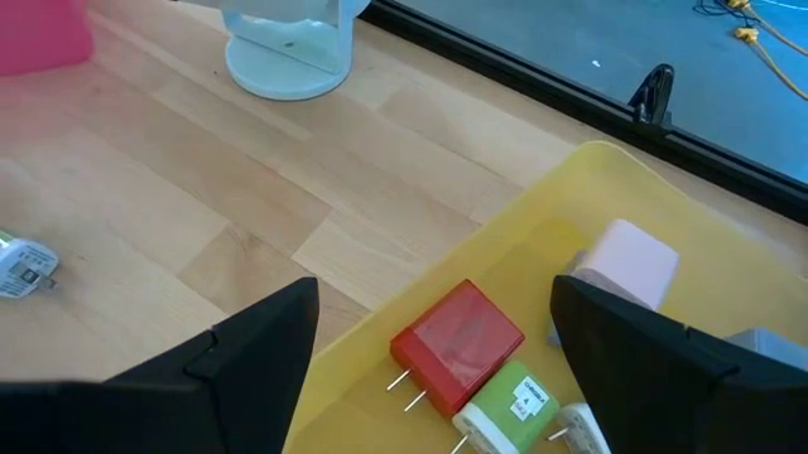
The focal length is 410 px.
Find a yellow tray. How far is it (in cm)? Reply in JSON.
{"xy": [736, 291], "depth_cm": 27.3}
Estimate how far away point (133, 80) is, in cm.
32.2
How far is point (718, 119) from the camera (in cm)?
37.3
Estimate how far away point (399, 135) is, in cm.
32.0
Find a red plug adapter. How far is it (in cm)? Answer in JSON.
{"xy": [450, 351], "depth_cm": 20.3}
